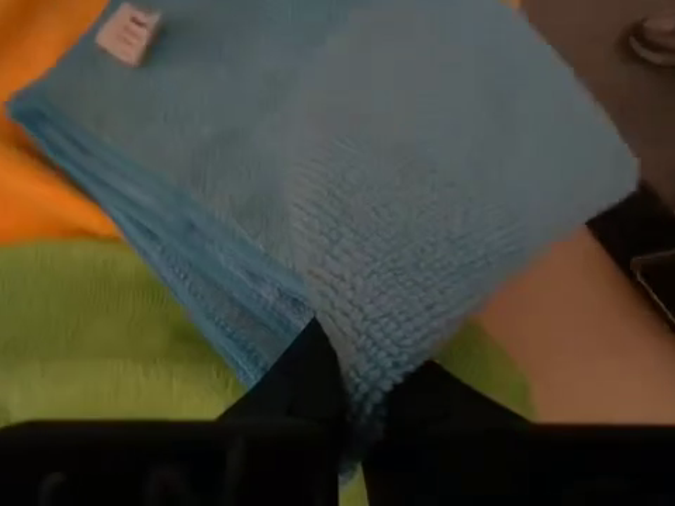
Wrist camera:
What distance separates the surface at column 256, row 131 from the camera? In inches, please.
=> Close to 6.1 in.
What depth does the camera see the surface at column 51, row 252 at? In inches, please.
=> About 6.5 in.
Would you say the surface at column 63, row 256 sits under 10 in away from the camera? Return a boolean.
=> True
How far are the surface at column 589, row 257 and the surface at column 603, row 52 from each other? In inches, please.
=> approx 41.6 in
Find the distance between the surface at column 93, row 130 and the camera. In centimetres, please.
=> Roughly 16.5 cm.
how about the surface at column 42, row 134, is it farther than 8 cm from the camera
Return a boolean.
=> True
